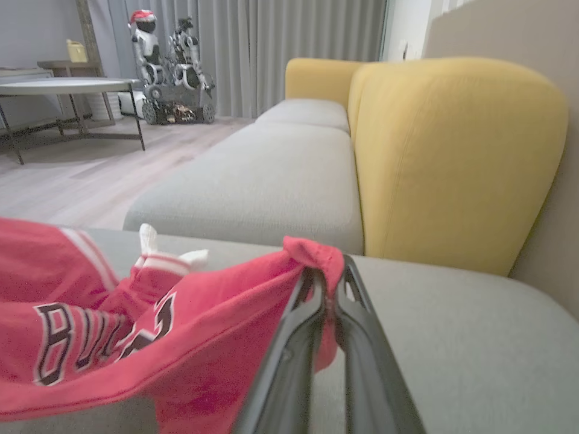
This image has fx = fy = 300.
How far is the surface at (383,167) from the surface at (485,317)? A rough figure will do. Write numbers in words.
Thirty-four centimetres

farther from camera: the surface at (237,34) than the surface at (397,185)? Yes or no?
Yes

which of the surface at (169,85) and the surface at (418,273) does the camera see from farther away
The surface at (169,85)

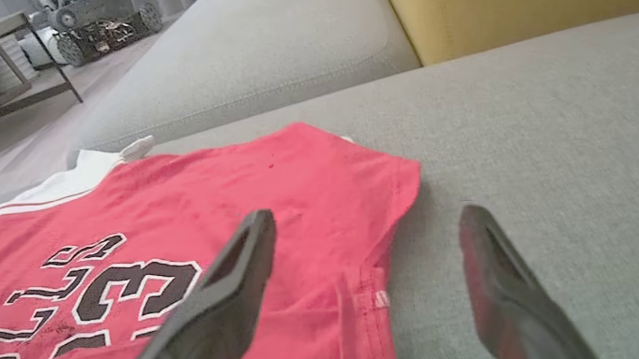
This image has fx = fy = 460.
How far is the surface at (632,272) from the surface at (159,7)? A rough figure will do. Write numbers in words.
Four hundred five centimetres

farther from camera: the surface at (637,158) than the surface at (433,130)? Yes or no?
No

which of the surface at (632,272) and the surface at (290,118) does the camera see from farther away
The surface at (290,118)

